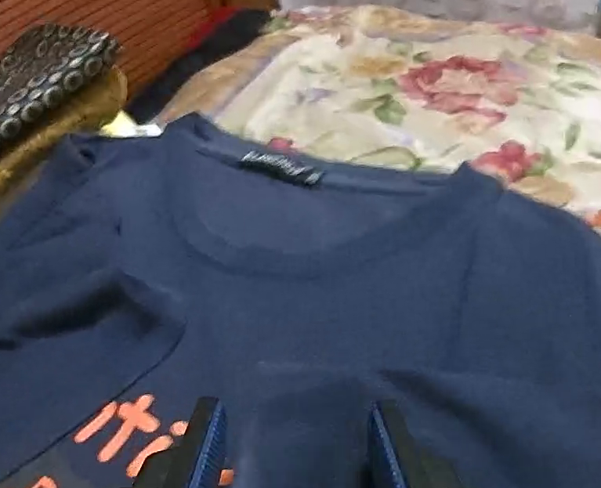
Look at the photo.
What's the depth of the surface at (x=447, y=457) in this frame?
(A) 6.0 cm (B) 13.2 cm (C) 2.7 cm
(B)
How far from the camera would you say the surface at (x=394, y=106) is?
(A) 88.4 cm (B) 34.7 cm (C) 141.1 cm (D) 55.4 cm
(A)
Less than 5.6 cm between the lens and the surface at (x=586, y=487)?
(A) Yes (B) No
(B)
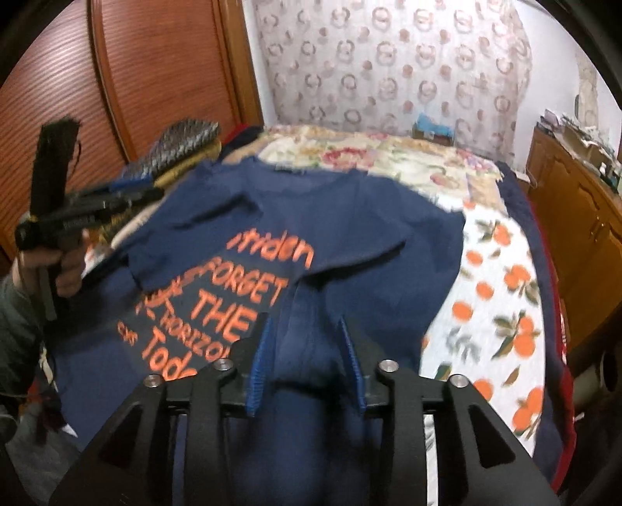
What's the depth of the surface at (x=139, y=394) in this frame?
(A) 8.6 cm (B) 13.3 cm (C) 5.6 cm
(C)
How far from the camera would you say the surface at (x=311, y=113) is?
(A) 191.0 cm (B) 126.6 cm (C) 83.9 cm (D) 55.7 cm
(A)
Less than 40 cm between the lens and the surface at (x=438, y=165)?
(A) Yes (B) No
(B)
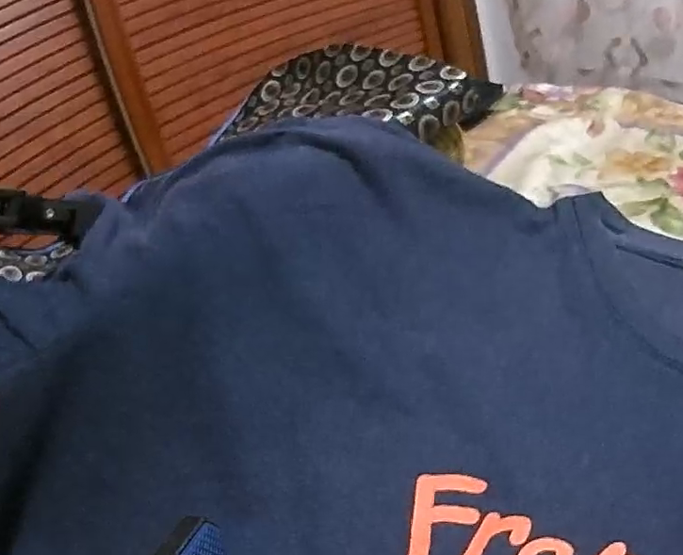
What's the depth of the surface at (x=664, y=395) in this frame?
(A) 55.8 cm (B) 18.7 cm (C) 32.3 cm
(B)
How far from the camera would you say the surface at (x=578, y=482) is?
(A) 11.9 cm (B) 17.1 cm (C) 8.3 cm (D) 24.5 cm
(B)
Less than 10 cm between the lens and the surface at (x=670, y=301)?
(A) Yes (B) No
(B)
